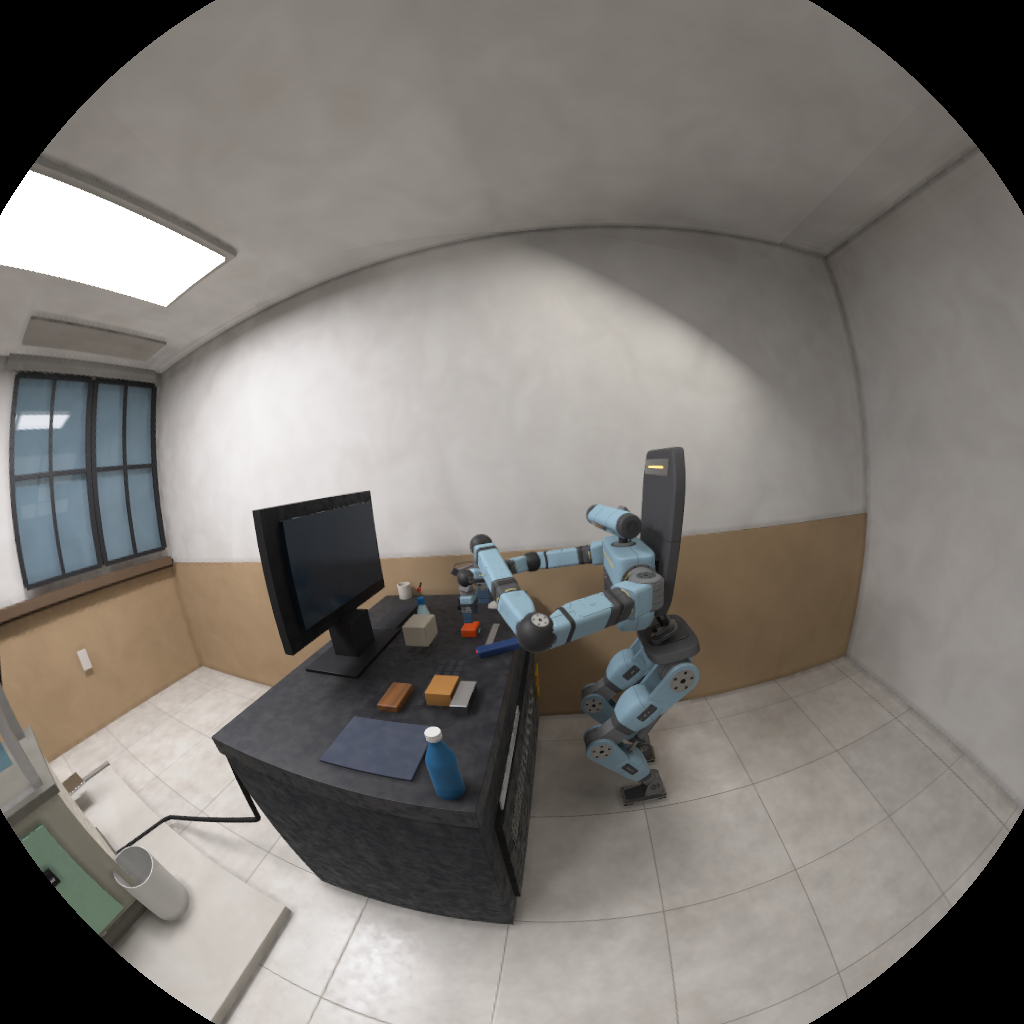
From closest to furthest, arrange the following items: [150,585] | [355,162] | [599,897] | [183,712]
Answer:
[599,897]
[355,162]
[183,712]
[150,585]

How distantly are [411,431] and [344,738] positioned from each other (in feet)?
5.44

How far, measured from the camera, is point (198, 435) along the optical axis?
2238 millimetres

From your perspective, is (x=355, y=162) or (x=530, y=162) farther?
(x=530, y=162)

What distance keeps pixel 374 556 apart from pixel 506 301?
159.5 centimetres

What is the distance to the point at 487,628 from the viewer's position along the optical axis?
61.15 inches

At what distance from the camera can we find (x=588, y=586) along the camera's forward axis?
2.00 metres

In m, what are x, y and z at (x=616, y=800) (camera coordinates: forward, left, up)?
(1.330, -0.526, -1.452)

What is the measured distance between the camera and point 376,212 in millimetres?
1372

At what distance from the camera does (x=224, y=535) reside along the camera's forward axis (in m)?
2.31

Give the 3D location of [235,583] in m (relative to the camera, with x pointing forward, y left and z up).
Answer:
(2.337, 2.330, -0.603)

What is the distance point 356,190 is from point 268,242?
0.66 meters

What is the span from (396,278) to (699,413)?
6.780 ft

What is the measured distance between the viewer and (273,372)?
2.08 metres

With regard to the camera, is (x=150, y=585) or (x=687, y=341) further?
(x=150, y=585)

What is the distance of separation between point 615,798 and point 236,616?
3169 millimetres

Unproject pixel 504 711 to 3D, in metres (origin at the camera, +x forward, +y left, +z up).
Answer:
(1.010, 0.024, -0.632)

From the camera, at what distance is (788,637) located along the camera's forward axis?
6.172ft

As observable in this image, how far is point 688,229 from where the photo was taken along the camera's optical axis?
1628mm

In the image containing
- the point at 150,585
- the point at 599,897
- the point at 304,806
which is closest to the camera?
the point at 304,806

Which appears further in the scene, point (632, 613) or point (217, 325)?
point (217, 325)

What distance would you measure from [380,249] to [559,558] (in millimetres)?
2182

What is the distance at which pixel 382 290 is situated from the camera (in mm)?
1915
